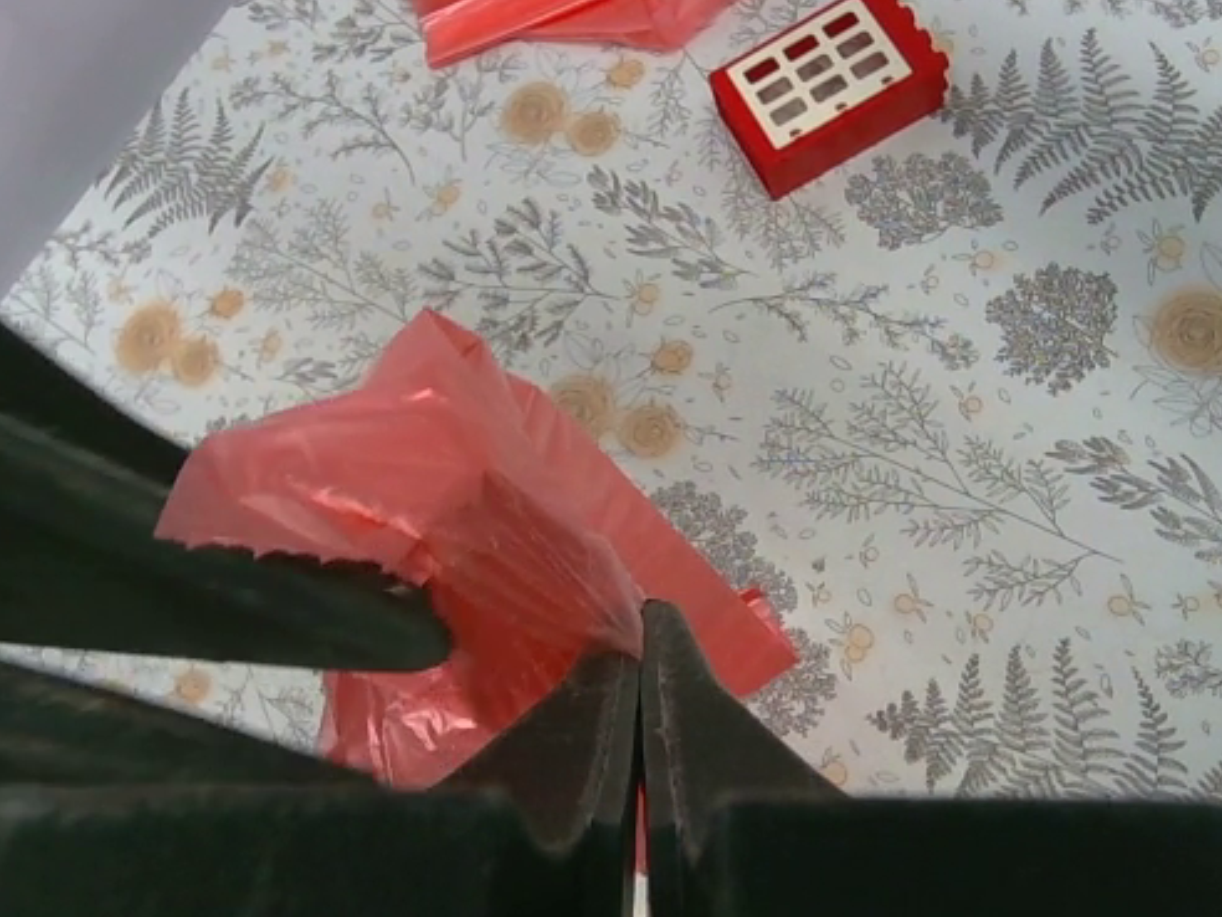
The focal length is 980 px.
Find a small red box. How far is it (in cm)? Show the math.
Pixel: (858, 73)
Endpoints: (739, 141), (925, 32)
Size in pixels = √((925 − 739)² + (141 − 32)²) = 216 px
Real size ≈ 10.2 cm
Depth = focal length × real size ÷ size in pixels = 980 × 10.2 ÷ 216 = 46.3 cm
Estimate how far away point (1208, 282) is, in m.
0.432
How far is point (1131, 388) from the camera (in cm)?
43.0
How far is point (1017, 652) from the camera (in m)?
0.415
